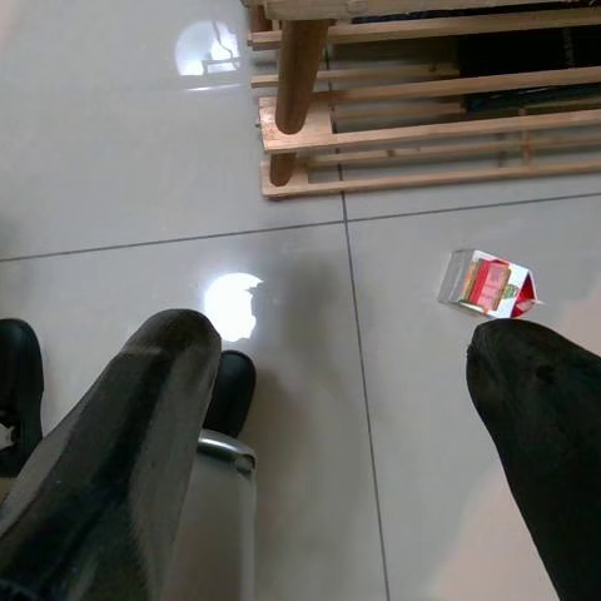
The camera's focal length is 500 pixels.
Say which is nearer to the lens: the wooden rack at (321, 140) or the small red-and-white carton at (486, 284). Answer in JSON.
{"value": "wooden rack"}
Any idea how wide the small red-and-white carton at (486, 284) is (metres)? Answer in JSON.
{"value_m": 0.071}
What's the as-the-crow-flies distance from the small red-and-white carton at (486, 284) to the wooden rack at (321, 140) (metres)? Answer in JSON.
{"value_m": 0.307}
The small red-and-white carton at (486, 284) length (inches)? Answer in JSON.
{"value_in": 4.6}
